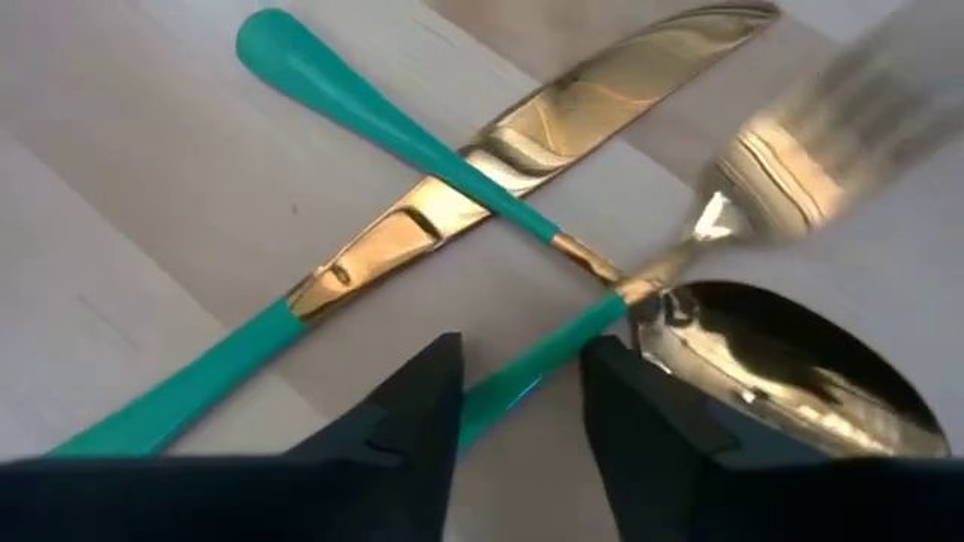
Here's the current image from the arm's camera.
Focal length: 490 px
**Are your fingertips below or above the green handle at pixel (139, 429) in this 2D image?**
above

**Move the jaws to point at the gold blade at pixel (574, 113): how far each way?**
0.9 centimeters to the right and 5.0 centimeters up

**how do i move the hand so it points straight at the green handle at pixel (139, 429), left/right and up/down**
7.7 centimeters to the left and 0.7 centimeters down

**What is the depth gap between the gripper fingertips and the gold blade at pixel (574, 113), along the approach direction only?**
1.0 centimeters

